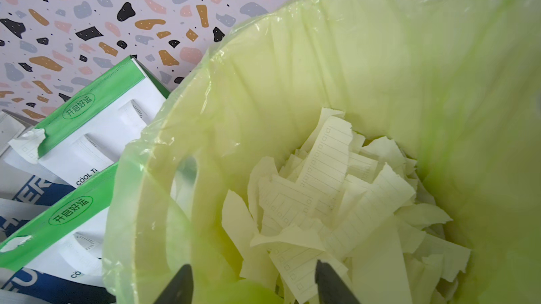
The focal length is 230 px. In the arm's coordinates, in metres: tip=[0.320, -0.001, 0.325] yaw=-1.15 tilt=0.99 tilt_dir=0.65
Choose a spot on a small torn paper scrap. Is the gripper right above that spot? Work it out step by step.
Small torn paper scrap: at (27, 148)
Where the gripper would land: (304, 276)
Error right in the image ≈ -0.332 m
Error up in the image ≈ 0.132 m
Image right, in the arm's axes = (cos(yaw), sin(yaw)) = (cos(-1.15), sin(-1.15)) = (0.408, -0.913)
Image up, in the arm's axes = (-sin(yaw), cos(yaw)) = (0.913, 0.408)
Move = error right · image right + error up · image up = -0.332 · (0.408, -0.913) + 0.132 · (0.913, 0.408) = (-0.015, 0.357) m
Target = tip + move = (0.320, -0.001) + (-0.015, 0.357) = (0.305, 0.356) m
Distance to move = √((-0.015)² + 0.357²) = 0.357 m
Lined up (within 0.02 m)? 0.357 ≥ 0.02, so no
